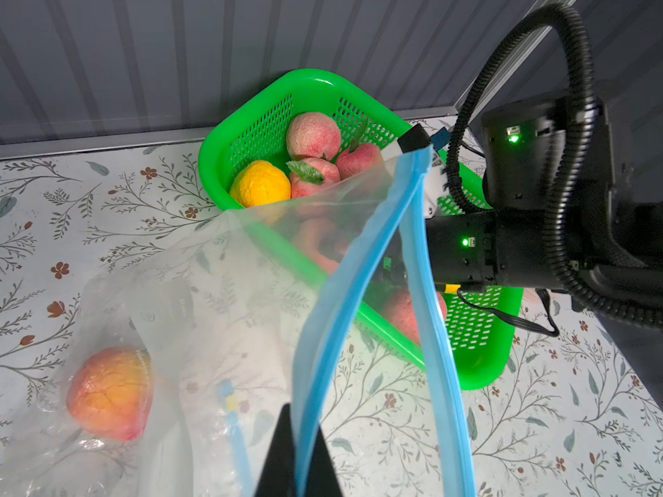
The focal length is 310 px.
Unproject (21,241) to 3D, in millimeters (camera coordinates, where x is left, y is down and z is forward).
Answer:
(327, -7, 290)

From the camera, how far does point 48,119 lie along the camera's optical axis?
32.9 centimetres

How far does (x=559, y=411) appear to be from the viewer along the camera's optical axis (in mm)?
441

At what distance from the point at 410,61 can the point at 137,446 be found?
616 mm

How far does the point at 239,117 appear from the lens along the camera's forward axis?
1.081 ft

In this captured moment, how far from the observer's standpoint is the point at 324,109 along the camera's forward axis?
0.431 meters

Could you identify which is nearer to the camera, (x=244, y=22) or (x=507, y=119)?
(x=507, y=119)

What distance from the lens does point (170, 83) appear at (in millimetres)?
362

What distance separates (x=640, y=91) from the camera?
0.500 metres

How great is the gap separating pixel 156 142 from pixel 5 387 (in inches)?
11.71

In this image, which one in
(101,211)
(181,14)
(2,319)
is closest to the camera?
(2,319)

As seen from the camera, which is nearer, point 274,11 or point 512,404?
point 274,11

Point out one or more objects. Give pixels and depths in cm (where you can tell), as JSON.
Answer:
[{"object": "bagged peach", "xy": [109, 392], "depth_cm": 23.9}, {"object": "zip-top bag", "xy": [233, 282]}]

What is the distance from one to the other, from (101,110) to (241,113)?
18.4 cm

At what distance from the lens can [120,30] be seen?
294 mm

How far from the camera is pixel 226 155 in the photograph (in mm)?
322

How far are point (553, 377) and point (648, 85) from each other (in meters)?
0.419

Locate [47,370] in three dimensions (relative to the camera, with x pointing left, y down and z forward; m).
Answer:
(0.263, 0.106, 0.257)
